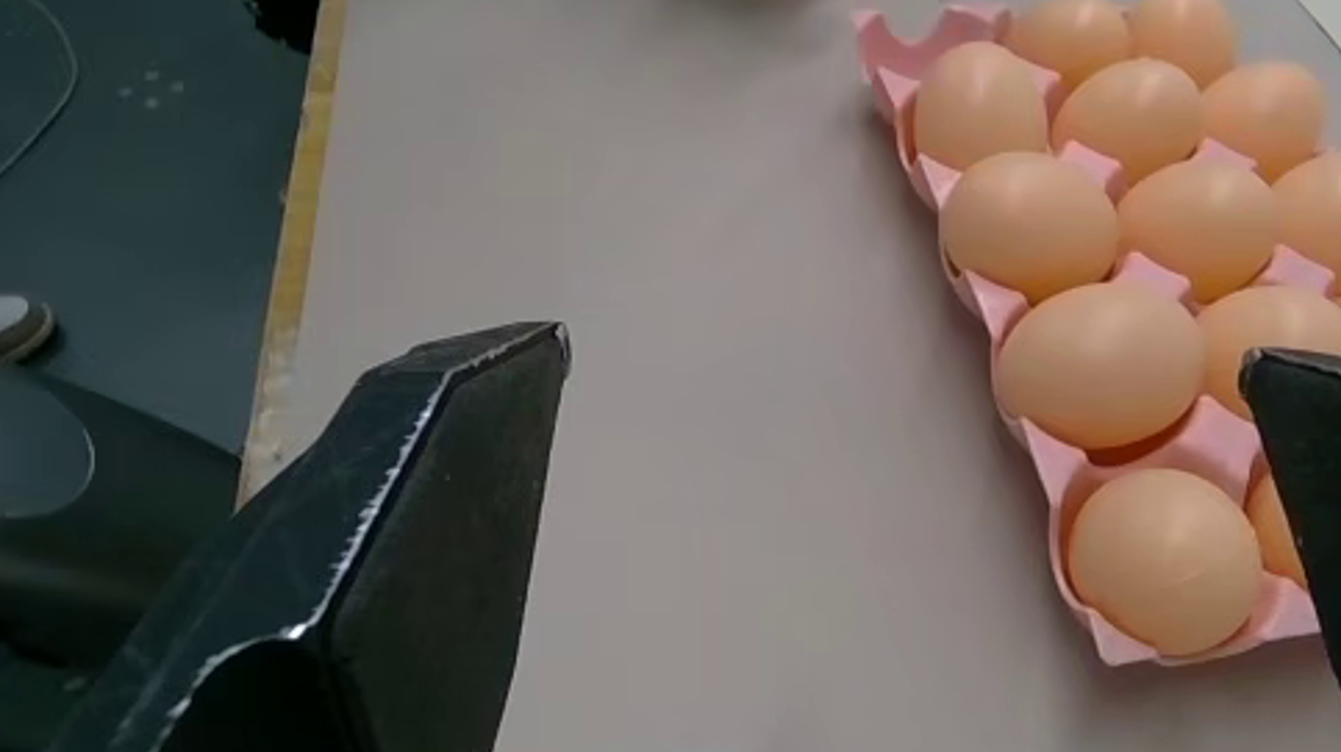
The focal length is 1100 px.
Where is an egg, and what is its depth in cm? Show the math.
Position in the image: (1161, 550)
Edges: (1087, 504), (1251, 613)
Size in pixels = √((1251 - 1087)² + (613 - 504)²) = 197 px
Physical size ≈ 4.0 cm
Distance = focal length × physical size / size in pixels = 1100 × 4.0 / 197 = 22.3 cm
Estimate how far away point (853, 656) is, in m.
0.242
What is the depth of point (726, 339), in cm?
30.0
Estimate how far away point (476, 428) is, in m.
0.077
